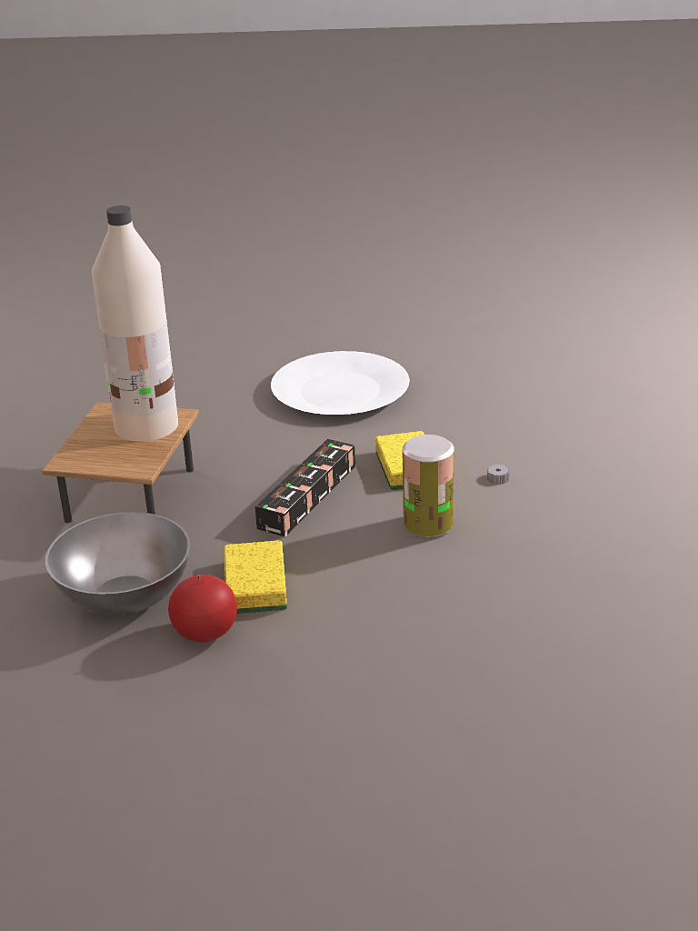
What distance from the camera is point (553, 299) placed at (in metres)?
2.35

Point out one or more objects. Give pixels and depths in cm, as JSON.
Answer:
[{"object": "can", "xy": [428, 485], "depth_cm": 166.4}, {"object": "bottle", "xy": [134, 333], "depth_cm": 169.1}]

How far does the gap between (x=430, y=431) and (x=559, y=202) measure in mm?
1026

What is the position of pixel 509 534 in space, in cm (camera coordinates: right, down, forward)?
(20.9, 9.0, 171.1)

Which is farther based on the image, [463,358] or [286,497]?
[463,358]

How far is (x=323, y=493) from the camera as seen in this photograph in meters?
1.79

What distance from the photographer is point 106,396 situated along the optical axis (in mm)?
2085

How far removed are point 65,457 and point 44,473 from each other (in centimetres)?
3.9

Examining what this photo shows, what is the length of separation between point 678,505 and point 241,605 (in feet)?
2.00

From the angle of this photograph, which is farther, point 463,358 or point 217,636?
point 463,358

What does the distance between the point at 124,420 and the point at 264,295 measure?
708 mm

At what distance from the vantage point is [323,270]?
98.56 inches

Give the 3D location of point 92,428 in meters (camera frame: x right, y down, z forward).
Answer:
(-0.354, -0.051, 1.808)

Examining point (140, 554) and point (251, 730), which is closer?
point (251, 730)

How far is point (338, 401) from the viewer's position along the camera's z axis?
2.04 meters

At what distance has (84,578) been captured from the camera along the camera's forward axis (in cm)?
163.5

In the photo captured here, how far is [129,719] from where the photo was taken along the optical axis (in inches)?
56.20

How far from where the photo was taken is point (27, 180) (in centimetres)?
303.1
